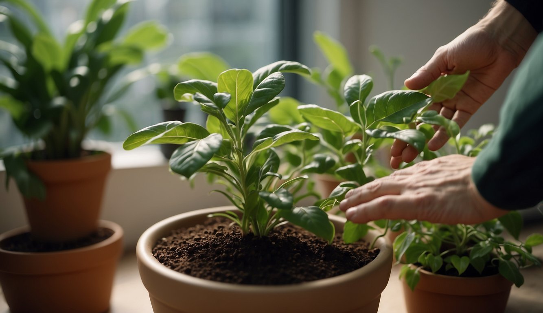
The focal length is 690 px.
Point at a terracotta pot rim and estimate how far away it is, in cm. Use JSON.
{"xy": [250, 288], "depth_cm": 71.5}
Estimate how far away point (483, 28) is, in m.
0.92
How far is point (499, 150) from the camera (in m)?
0.68
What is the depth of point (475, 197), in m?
0.72
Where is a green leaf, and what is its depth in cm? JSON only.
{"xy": [166, 133], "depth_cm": 74.8}
